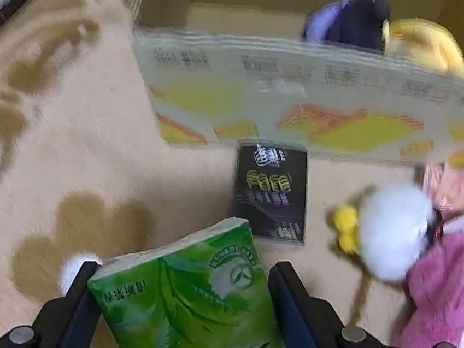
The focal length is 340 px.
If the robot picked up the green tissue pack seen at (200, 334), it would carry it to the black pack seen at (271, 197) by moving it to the right in the frame.
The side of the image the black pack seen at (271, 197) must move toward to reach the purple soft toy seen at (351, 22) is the right.
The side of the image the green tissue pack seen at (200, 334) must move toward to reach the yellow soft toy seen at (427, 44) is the right.
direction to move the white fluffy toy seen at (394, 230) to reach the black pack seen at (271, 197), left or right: left
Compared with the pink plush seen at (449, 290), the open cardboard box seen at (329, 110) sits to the left in the photo.
